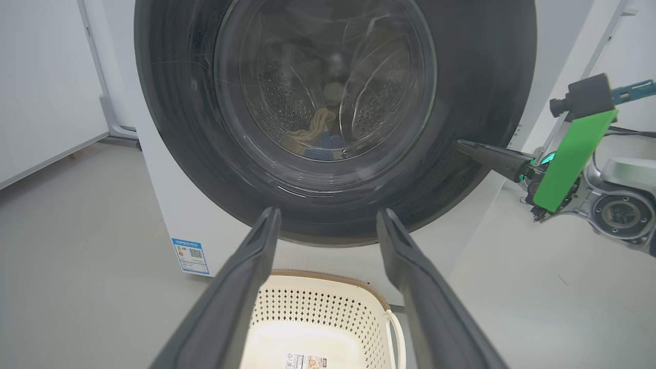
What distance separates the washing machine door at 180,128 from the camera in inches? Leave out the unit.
13.9
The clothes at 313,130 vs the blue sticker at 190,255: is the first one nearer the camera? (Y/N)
Y
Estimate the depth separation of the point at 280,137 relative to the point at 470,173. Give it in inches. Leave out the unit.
3.5
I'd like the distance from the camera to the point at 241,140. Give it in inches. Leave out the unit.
16.0
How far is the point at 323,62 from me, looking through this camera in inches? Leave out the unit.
14.1
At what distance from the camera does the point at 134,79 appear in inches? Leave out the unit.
13.8
